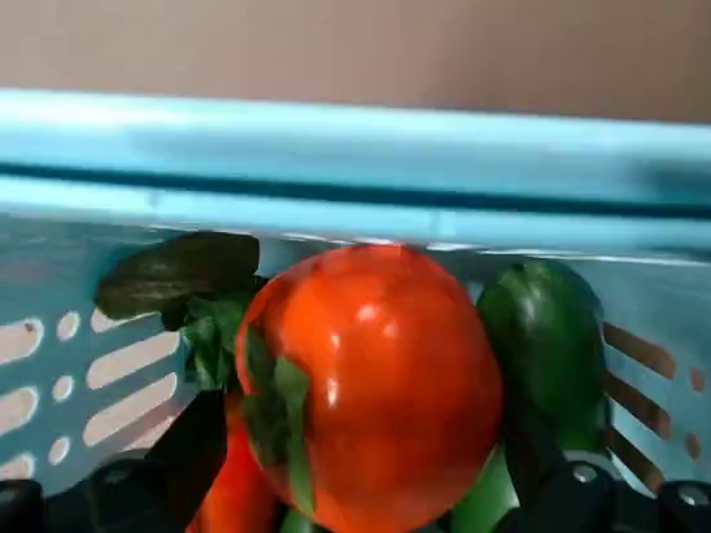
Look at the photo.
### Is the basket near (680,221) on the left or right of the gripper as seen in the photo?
Right, that's it.

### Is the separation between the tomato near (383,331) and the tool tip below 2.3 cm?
no

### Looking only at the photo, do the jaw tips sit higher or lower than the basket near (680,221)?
The jaw tips are lower in the photo.

